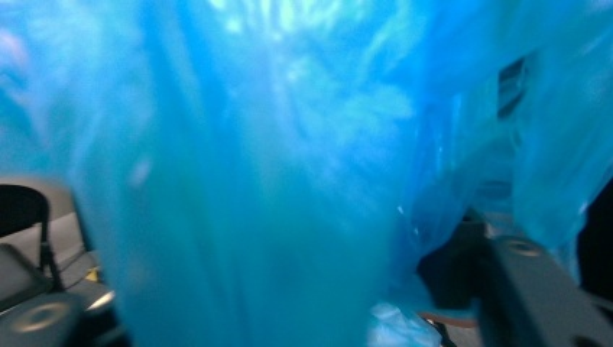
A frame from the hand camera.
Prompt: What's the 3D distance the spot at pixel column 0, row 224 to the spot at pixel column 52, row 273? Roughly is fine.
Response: I'd say 25cm.

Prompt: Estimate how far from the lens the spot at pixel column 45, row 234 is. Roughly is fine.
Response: I'd estimate 91cm.

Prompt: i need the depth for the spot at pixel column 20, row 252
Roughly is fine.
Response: Roughly 102cm.

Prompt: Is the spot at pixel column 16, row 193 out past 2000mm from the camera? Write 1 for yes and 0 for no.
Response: 0

